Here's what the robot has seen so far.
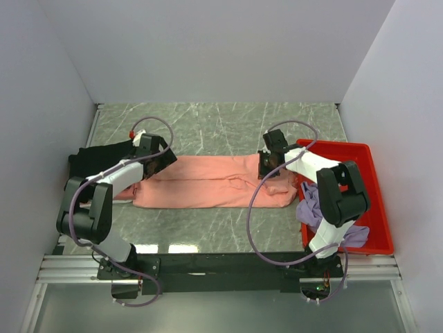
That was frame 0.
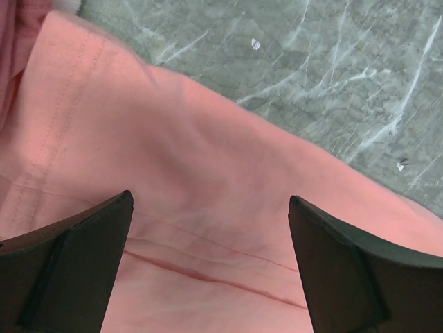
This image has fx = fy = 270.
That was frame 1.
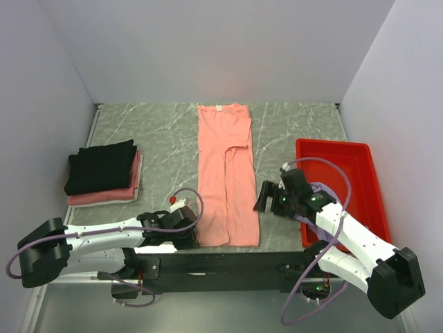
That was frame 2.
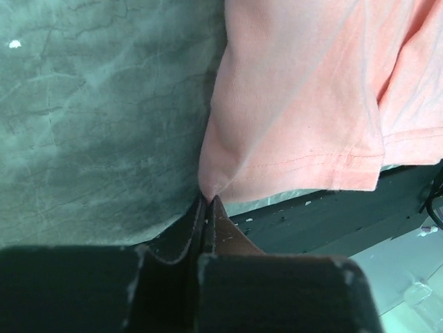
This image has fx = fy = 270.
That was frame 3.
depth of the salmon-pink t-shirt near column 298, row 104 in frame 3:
14 cm
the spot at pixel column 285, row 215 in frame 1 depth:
22 cm
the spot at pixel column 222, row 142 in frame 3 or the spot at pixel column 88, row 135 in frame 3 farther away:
the spot at pixel column 222, row 142 in frame 3
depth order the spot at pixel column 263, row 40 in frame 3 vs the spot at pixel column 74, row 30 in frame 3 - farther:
the spot at pixel column 263, row 40 in frame 3
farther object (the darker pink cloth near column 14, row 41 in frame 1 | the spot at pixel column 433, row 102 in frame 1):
the spot at pixel column 433, row 102 in frame 1
